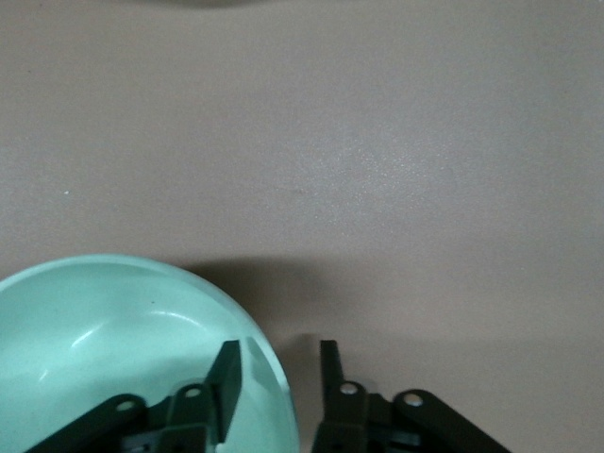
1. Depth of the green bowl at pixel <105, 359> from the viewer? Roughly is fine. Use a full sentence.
From where the picture was taken, the green bowl at pixel <105, 359> is about 16 centimeters away.
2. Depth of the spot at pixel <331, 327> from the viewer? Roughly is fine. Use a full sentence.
From where the picture was taken, the spot at pixel <331, 327> is about 17 centimeters away.
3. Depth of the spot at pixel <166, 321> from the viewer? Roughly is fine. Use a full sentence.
From where the picture was taken, the spot at pixel <166, 321> is about 16 centimeters away.
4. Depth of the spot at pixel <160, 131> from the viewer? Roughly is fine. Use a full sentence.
From where the picture was taken, the spot at pixel <160, 131> is about 17 centimeters away.
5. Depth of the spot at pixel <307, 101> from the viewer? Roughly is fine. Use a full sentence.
From where the picture was taken, the spot at pixel <307, 101> is about 17 centimeters away.
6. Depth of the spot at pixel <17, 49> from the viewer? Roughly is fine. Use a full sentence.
From where the picture was taken, the spot at pixel <17, 49> is about 17 centimeters away.
